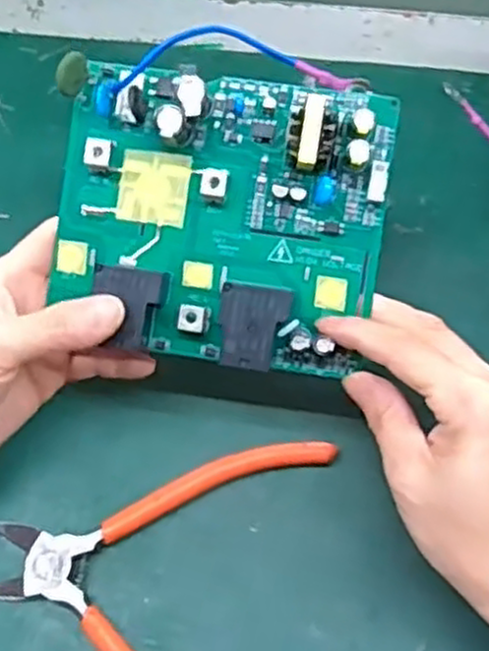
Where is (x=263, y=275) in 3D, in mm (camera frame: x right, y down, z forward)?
(8, -21, 307)

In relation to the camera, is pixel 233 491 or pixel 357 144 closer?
pixel 357 144

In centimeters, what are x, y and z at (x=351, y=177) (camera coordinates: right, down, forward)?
(4.3, -6.0, 30.1)

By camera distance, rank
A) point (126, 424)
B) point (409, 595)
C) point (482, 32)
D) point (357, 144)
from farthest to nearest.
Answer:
point (482, 32), point (126, 424), point (409, 595), point (357, 144)

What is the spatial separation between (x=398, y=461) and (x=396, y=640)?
3.11 inches

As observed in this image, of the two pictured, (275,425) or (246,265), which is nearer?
(246,265)

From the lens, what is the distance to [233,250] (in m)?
0.306

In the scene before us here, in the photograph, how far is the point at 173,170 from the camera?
30.3 cm

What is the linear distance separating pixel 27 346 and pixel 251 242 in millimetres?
98

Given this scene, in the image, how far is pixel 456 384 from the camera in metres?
0.265

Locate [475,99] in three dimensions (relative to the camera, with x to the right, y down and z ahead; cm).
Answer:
(13.3, -13.0, 43.1)

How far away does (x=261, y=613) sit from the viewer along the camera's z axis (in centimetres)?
31.4

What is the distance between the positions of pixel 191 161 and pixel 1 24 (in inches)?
9.33

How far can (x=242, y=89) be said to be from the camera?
29.9 cm

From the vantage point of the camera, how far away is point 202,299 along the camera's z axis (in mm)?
308

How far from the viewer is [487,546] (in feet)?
0.853

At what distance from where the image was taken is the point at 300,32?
1.475 ft

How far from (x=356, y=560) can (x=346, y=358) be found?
0.277ft

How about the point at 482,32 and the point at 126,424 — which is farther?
the point at 482,32

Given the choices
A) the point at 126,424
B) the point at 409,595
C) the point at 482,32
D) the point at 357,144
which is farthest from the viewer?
the point at 482,32

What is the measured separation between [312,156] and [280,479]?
142 millimetres

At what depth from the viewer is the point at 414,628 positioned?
31.1cm
